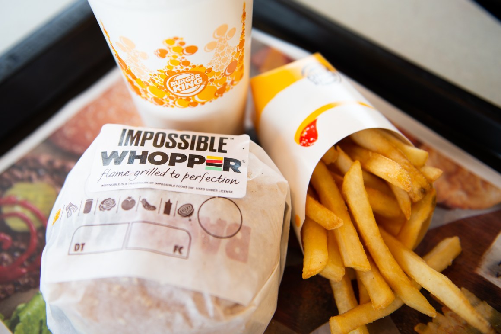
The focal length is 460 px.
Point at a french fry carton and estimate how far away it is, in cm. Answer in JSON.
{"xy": [307, 119], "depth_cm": 26.0}
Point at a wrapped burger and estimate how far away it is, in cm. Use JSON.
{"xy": [166, 235], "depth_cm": 20.7}
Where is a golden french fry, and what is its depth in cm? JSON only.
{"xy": [378, 243], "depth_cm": 22.7}
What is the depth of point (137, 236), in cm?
20.5
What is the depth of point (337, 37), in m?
0.34
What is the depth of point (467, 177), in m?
0.29
